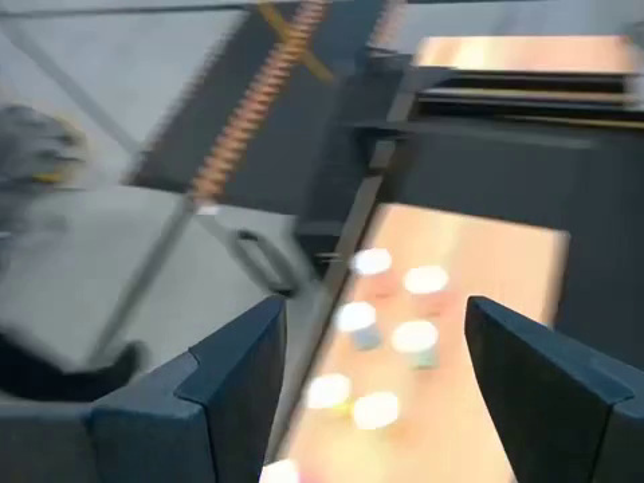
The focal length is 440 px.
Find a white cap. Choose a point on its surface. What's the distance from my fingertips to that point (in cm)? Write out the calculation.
Where the fingertips would meet: pixel (376, 322), depth ≈ 11.0 cm
White cap: pixel (415, 336), depth ≈ 37.5 cm
Ahead = object depth - fingertip depth = 37.5 - 11.0 = 26.5 cm
Right of the fingertips ≈ 5.8 cm
Down from the fingertips ≈ 5.9 cm
Total distance = √(ahead² + right² + down²) = √(26.5² + 5.8² + 5.9²) = 27.8 cm
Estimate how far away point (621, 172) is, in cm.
52.8
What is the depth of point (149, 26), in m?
3.000
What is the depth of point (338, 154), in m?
1.060
